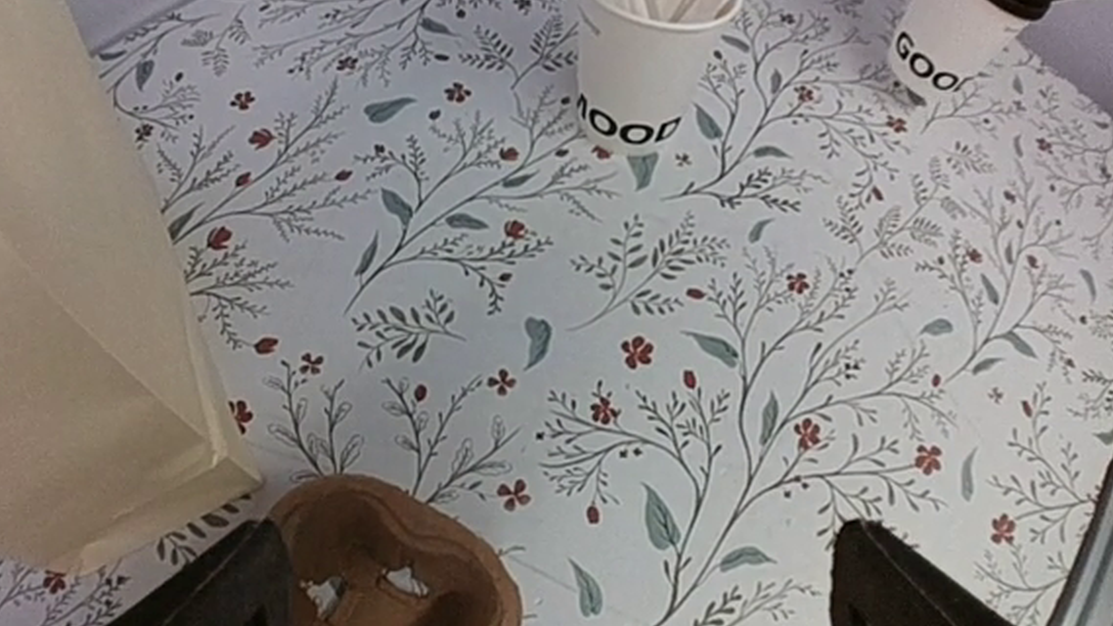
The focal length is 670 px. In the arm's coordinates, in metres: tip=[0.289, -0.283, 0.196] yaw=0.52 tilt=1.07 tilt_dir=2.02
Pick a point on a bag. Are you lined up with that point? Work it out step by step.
Bag: at (87, 435)
Where the gripper would land, going straight down: (514, 612)
Gap right in the picture ≈ -0.138 m
Gap up in the picture ≈ 0.031 m
Picture right, in the arm's axes = (cos(yaw), sin(yaw)) = (cos(0.52), sin(0.52)) = (0.868, 0.497)
Picture up, in the arm's axes = (-sin(yaw), cos(yaw)) = (-0.497, 0.868)
Move = gap right * picture right + gap up * picture up = -0.138 * (0.868, 0.497) + 0.031 * (-0.497, 0.868) = (-0.135, -0.042) m
Target = tip + move = (0.289, -0.283) + (-0.135, -0.042) = (0.154, -0.325) m
Distance to move = sqrt((-0.135)^2 + (-0.042)^2) = 0.141 m
Lined up (within 0.02 m)? 0.141 >= 0.02, so no
